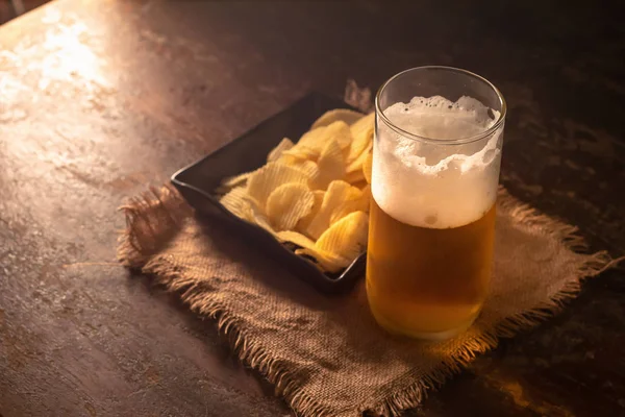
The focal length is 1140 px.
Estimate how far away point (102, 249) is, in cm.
71.3
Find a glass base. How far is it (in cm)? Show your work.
Position in the image: (423, 334)
Edges: (377, 322), (470, 326)
Size in pixels = sqrt((470 - 377)**2 + (326 - 322)**2) = 93 px
Actual size ~ 5.2 cm
Depth = focal length * actual size / size in pixels = 1140 * 5.2 / 93 = 63.7 cm
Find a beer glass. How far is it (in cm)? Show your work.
Position in the image: (433, 200)
Edges: (423, 338), (444, 67)
Size in pixels = sqrt((444 - 423)**2 + (338 - 67)**2) = 272 px
Actual size ~ 14.2 cm
Depth = focal length * actual size / size in pixels = 1140 * 14.2 / 272 = 59.5 cm
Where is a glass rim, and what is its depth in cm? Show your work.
Position in the image: (443, 140)
Edges: (375, 104), (505, 114)
Size in pixels = sqrt((505 - 375)**2 + (114 - 104)**2) = 130 px
Actual size ~ 6.4 cm
Depth = focal length * actual size / size in pixels = 1140 * 6.4 / 130 = 56.1 cm
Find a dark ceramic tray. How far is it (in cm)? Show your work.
Position in the image: (253, 160)
Edges: (241, 137), (322, 291)
Size in pixels = sqrt((322 - 241)**2 + (291 - 137)**2) = 174 px
Actual size ~ 11.2 cm
Depth = focal length * actual size / size in pixels = 1140 * 11.2 / 174 = 73.4 cm
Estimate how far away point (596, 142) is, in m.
0.775
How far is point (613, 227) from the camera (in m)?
0.708
